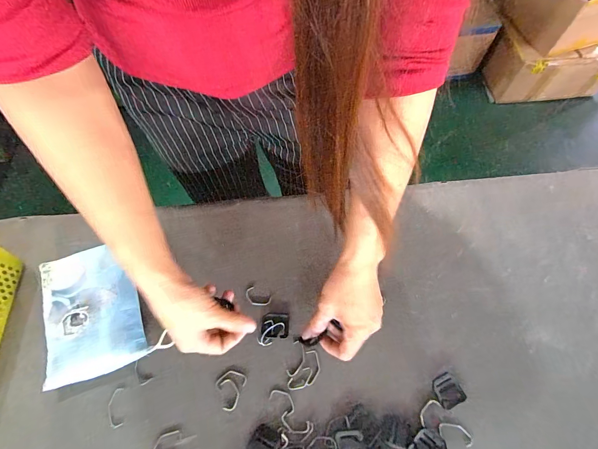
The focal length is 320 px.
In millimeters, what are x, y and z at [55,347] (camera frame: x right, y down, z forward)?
(-287, 145, 373)

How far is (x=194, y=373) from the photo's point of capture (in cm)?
38.8

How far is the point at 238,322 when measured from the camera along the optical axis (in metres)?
0.340

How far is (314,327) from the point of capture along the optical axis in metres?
0.367

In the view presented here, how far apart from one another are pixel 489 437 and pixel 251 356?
0.285 meters

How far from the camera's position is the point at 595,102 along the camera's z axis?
51.98 inches

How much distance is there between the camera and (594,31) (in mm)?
1093

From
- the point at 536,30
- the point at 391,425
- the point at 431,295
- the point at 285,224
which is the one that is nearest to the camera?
the point at 391,425

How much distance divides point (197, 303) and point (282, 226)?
184mm

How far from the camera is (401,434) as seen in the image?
13.97 inches

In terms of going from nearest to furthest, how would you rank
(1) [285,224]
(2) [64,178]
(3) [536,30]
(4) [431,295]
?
(2) [64,178]
(4) [431,295]
(1) [285,224]
(3) [536,30]

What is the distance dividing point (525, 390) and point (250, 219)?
1.326ft

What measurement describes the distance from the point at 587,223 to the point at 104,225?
1.994 ft

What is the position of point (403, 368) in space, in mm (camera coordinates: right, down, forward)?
(126, 174, 382)

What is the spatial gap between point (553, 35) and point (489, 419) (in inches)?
53.06

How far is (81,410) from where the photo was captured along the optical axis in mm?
368

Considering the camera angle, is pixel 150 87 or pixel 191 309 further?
pixel 150 87

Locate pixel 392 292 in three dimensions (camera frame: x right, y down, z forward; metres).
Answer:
(0.124, 0.089, 0.418)

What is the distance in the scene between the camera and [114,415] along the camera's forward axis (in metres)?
0.367

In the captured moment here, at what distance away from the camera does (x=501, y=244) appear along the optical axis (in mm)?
446

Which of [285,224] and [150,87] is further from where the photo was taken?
[285,224]

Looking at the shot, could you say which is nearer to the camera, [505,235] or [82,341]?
[82,341]

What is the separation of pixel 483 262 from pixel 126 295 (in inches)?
18.66
